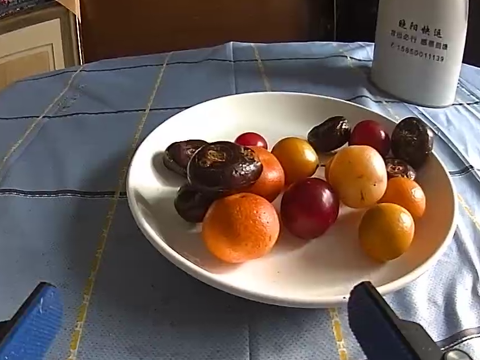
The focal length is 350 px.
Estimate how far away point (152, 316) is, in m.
0.205
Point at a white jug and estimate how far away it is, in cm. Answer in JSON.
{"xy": [423, 12], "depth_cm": 34.2}
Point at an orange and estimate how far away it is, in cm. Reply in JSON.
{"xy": [239, 231], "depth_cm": 19.6}
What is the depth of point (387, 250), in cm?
19.4
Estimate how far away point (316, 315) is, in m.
0.195
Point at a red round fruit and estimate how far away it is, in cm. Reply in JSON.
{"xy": [309, 208], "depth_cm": 21.7}
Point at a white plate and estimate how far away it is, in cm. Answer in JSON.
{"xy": [318, 272], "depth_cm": 20.8}
